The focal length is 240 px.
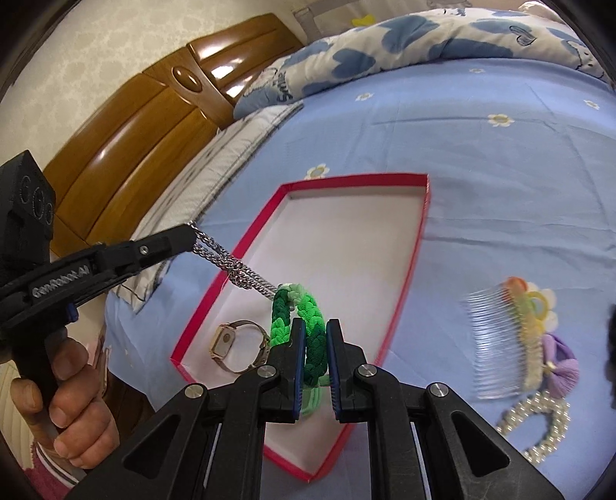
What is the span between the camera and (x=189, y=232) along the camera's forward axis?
0.147m

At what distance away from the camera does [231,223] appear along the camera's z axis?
1.309 ft

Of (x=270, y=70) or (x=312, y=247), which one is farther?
(x=270, y=70)

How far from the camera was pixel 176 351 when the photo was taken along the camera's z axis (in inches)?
9.05

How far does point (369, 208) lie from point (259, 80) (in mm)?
862

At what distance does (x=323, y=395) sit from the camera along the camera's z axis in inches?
6.33

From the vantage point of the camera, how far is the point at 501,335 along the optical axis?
12.2 centimetres

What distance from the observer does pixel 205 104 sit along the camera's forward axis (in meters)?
0.782

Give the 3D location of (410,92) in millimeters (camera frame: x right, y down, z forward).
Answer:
(211, -371, 381)

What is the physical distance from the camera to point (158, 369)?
10.59 inches

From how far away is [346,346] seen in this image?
98 mm

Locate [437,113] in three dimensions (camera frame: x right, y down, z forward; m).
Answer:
(0.210, -0.255, 0.299)

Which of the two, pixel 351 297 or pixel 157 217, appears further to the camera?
pixel 157 217

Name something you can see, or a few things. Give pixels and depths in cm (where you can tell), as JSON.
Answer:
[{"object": "sheet", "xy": [481, 162], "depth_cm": 20.9}, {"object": "chain", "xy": [227, 262]}, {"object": "green bracelet", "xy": [293, 312]}]

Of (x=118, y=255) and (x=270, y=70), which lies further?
(x=270, y=70)

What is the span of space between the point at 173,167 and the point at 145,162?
0.122 m

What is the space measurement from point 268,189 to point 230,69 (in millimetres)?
972

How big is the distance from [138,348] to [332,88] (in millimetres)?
895
